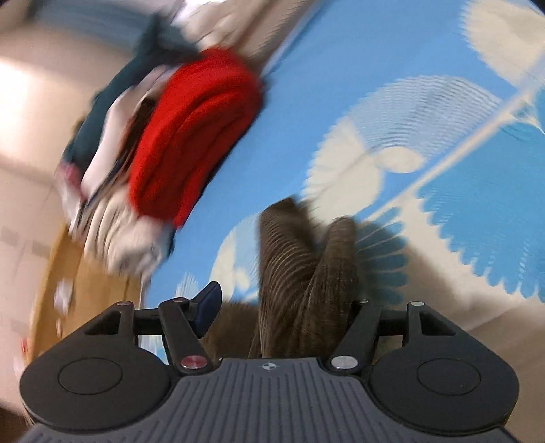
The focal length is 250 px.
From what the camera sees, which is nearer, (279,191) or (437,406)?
(437,406)

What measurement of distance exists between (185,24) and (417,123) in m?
1.032

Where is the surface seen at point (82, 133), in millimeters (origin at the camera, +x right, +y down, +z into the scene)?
(-727, -385, 717)

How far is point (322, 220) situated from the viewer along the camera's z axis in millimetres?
255

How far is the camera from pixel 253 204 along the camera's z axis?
15.52 inches

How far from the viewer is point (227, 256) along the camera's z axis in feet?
1.406

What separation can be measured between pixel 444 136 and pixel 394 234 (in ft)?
0.295

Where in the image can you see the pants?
[302,272]

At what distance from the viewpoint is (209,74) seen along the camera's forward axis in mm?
530

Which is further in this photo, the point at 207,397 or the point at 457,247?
the point at 457,247

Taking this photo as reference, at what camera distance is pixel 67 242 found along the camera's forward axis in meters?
1.231

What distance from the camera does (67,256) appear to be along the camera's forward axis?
3.948ft

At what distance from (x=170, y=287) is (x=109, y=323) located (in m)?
0.718

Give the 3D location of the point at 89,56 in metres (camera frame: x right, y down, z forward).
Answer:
(-1.192, -1.152, 1.019)

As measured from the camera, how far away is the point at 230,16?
67.4cm

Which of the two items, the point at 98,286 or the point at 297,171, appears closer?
the point at 297,171

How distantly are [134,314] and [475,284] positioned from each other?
0.179 meters

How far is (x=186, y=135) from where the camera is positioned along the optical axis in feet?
1.797
